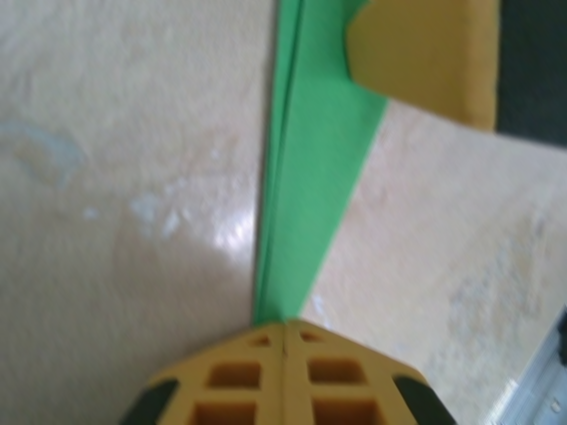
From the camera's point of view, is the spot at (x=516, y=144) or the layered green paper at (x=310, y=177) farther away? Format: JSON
{"answer": "spot at (x=516, y=144)"}

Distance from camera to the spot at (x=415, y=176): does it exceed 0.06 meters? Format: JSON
{"answer": true}

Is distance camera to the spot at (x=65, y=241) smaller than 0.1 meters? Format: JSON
{"answer": true}

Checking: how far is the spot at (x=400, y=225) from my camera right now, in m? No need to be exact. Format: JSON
{"answer_m": 0.12}

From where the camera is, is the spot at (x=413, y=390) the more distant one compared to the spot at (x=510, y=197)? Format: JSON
{"answer": false}

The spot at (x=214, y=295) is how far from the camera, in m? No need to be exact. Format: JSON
{"answer_m": 0.08}

